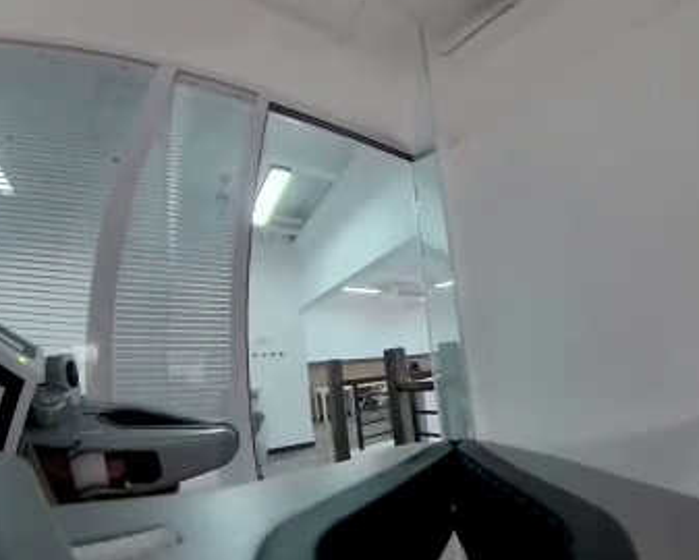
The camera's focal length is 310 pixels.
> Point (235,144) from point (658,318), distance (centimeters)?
171.3 centimeters.
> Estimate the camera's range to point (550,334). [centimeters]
111.4 centimeters.
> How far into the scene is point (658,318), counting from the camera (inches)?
27.9 inches.
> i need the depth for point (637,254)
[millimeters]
794 millimeters.
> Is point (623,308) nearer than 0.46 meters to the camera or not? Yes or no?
No.
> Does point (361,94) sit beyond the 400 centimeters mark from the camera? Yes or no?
No.
